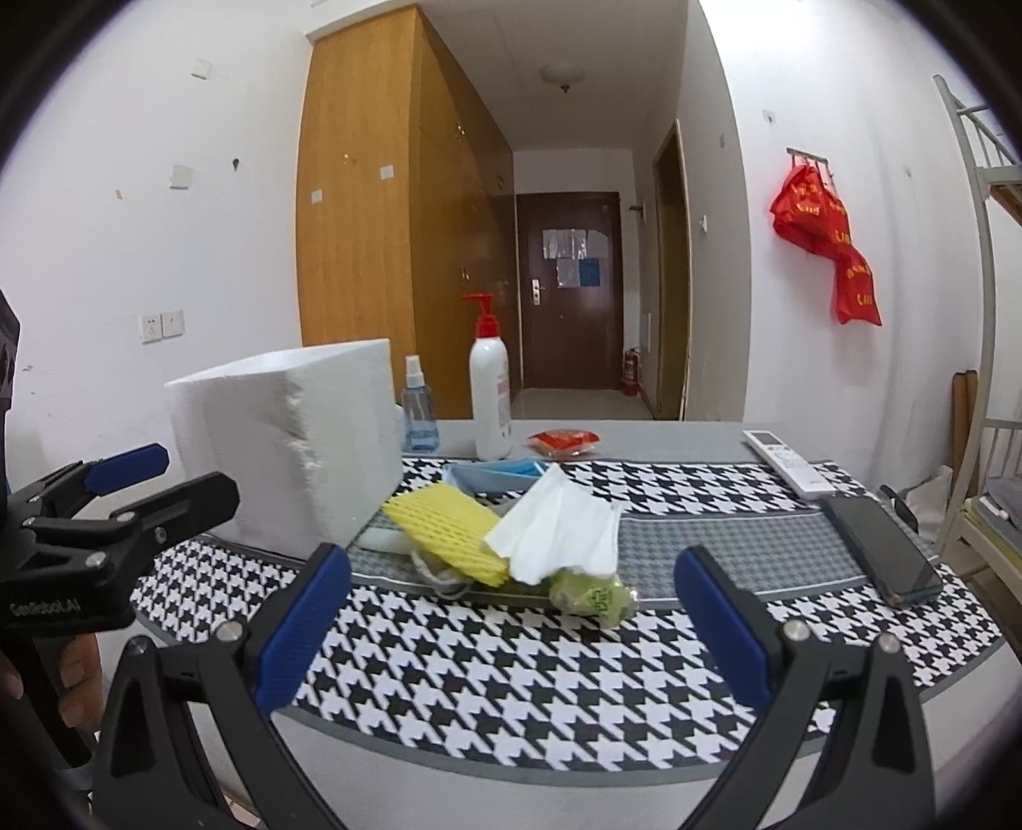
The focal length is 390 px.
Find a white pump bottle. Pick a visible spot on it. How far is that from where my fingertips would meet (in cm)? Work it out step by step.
Where the fingertips would meet: pixel (514, 542), depth ≈ 12.9 cm
White pump bottle: pixel (490, 396), depth ≈ 44.5 cm
Forward = object depth − fingertip depth = 44.5 − 12.9 = 31.6 cm
Right of the fingertips ≈ -2.5 cm
Down from the fingertips ≈ -8.0 cm
Distance = √(forward² + right² + down²) = √(31.6² + (-2.5)² + (-8.0)²) = 32.7 cm
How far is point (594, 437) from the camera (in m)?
0.47
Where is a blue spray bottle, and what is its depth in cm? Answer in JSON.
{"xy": [418, 415], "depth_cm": 50.4}
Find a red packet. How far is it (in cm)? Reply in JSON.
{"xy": [562, 441], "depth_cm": 46.6}
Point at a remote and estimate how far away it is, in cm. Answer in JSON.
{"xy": [789, 463], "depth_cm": 36.5}
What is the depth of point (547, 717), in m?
0.16
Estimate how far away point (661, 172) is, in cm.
216.5
